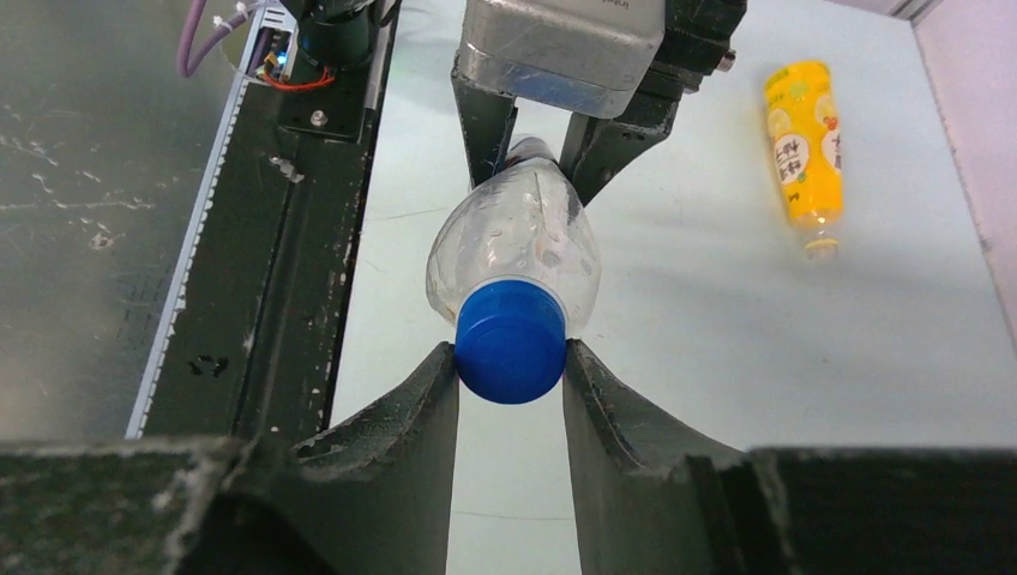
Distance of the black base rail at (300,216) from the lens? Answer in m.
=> 0.440 meters
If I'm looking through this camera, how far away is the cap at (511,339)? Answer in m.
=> 0.132 meters
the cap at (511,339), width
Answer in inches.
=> 1.1 inches
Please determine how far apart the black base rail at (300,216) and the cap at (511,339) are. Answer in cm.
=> 36.5 centimeters
